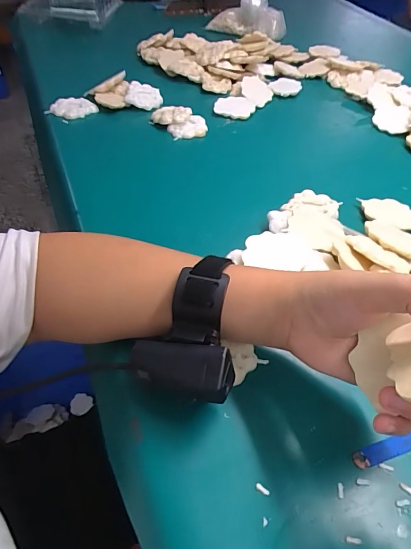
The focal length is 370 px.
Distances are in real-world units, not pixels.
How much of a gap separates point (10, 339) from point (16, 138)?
77.16 inches

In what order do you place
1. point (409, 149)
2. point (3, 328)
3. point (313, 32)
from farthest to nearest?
point (313, 32), point (409, 149), point (3, 328)

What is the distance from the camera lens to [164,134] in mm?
554

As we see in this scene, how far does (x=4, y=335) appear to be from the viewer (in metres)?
0.279

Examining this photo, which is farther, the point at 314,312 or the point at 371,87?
the point at 371,87

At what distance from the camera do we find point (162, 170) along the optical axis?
1.899 ft

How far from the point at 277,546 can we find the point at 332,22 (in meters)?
1.170

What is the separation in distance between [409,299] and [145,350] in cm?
16.7

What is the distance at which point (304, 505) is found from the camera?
0.237 m

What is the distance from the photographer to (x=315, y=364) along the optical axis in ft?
0.846

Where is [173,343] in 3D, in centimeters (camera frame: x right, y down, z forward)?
(-2.2, 4.8, 26.0)

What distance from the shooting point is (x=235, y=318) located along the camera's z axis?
26.8cm

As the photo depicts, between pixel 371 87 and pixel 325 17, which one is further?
pixel 325 17

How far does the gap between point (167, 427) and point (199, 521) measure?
0.199 ft

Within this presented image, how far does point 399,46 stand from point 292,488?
1047 millimetres

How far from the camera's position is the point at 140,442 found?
26.4 centimetres

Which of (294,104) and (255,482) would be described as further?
(294,104)

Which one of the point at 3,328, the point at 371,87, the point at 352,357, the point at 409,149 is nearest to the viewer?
the point at 352,357

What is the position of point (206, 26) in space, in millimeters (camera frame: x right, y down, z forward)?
(2, -562, 851)

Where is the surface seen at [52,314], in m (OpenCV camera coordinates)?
(-0.120, 0.031, 0.294)

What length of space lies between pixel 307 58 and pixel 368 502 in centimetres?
77.5

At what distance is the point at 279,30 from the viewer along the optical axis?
0.835 m

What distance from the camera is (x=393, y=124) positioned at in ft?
1.909
